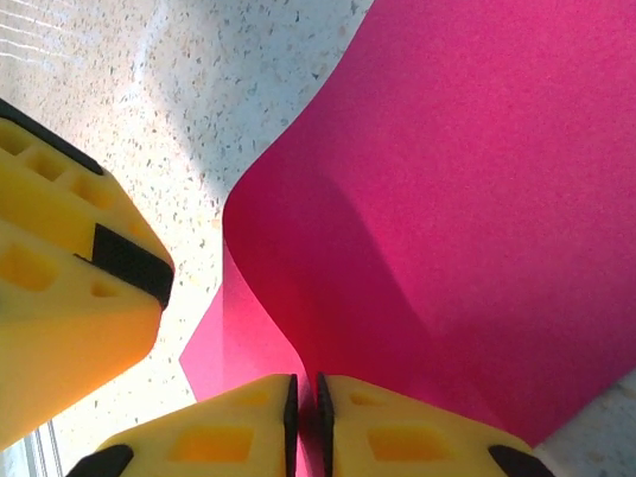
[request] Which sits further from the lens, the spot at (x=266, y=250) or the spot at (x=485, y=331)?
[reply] the spot at (x=266, y=250)
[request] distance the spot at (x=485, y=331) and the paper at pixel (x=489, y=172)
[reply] 1.3 inches
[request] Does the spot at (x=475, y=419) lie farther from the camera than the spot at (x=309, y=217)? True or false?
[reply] false
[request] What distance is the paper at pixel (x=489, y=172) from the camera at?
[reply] 3.7 inches
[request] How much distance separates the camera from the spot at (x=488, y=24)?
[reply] 3.8 inches
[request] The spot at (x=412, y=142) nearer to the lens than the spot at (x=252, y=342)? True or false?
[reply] true
